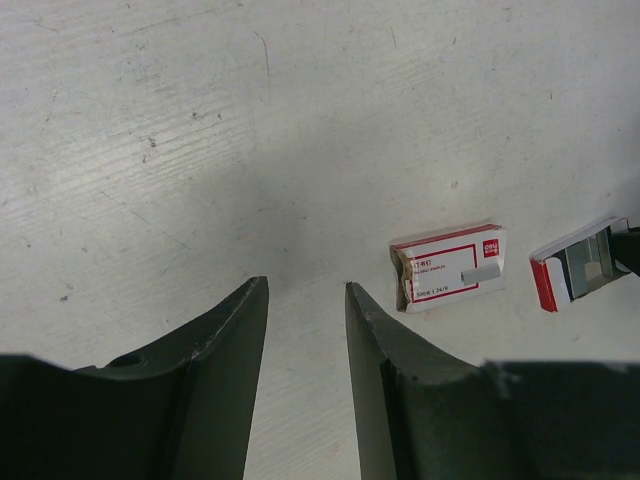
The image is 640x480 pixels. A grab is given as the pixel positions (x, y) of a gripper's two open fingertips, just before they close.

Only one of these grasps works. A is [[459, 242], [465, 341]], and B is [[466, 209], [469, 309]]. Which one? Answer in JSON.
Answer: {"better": "B", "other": "finger_hits_object"}

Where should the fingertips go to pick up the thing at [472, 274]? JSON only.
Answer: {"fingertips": [[443, 214], [452, 313]]}

